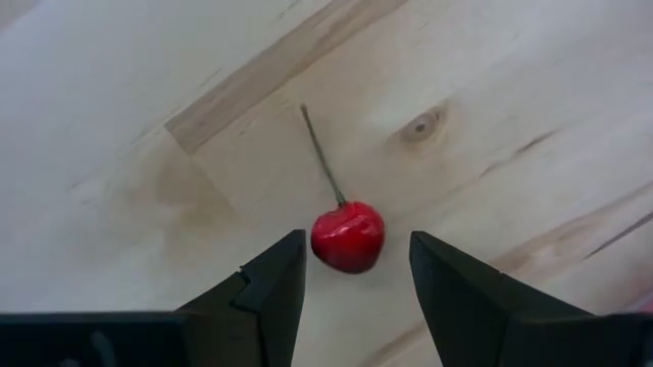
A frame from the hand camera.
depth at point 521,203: 5.0 inches
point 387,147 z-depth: 4.5 inches
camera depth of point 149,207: 4.4 inches
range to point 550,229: 5.2 inches
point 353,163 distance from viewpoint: 4.5 inches
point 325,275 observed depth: 5.0 inches
